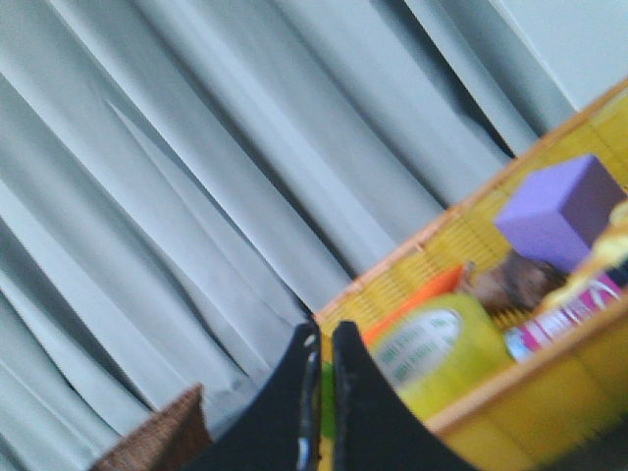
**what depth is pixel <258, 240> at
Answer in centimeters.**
around 67.5 cm

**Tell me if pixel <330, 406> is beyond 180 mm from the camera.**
no

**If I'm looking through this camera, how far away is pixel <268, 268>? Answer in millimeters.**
around 692 mm

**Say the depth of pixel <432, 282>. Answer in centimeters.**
around 43.4 cm

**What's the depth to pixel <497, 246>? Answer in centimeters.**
around 44.7 cm

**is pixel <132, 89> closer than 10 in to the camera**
no

